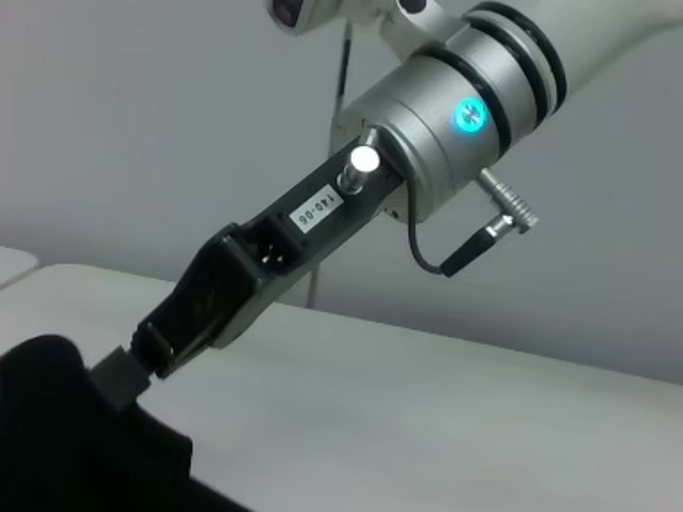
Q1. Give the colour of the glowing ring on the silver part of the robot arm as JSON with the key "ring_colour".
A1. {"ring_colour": "cyan"}

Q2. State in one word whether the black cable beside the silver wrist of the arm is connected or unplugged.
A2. Connected

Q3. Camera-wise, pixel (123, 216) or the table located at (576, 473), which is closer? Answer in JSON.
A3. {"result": "table located at (576, 473)"}

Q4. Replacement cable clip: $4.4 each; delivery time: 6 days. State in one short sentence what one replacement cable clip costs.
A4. One replacement cable clip costs $4.4.

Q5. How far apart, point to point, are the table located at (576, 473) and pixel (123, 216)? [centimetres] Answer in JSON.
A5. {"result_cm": 40.9}

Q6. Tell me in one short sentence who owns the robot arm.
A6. I can't tell from the photo who owns the robot arm.

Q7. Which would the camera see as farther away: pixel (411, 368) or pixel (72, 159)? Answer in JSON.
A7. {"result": "pixel (72, 159)"}

